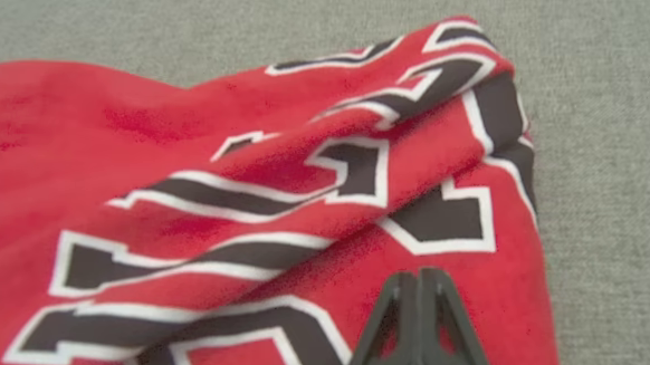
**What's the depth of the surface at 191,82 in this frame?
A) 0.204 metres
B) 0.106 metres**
A)

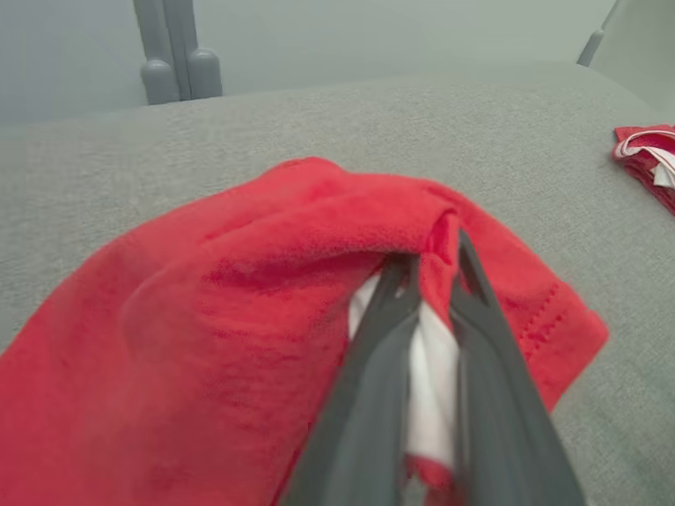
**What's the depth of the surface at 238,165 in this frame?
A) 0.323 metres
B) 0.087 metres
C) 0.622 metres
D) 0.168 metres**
A)

